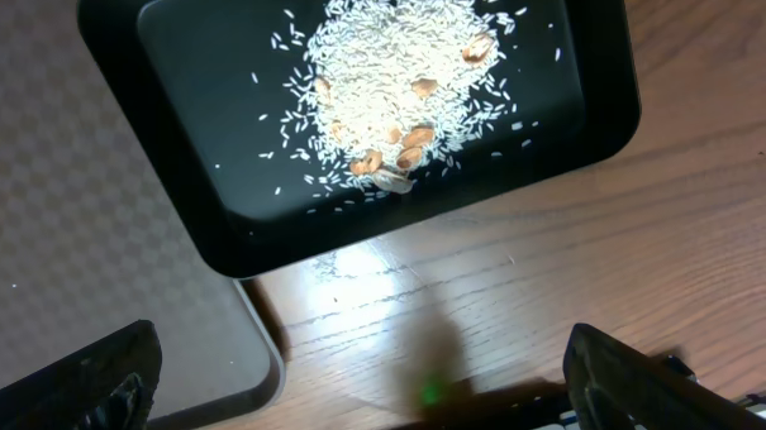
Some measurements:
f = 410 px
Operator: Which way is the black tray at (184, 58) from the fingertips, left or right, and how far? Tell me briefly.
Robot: Should be 0.110 m left.
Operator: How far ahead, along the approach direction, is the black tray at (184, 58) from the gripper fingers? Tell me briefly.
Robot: Estimated 0.200 m.
